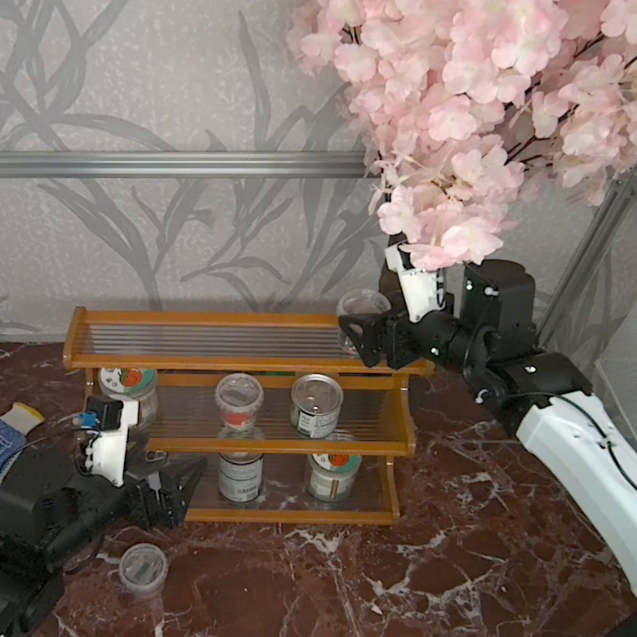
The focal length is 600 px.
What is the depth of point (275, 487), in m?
1.01
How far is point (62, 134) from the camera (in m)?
0.95
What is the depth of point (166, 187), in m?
1.02
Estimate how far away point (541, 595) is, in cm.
89.9
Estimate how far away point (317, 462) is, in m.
0.92
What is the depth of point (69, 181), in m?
1.01
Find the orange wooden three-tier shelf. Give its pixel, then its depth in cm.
(288, 423), 89.4 cm
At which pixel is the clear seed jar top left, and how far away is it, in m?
(143, 565), 0.866 m
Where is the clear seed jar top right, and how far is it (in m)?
(356, 301), 0.801 m
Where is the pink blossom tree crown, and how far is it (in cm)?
(471, 96), 47.4 cm
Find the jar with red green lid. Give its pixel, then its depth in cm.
(129, 384), 85.0 cm
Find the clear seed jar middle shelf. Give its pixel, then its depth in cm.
(238, 394), 86.8 cm
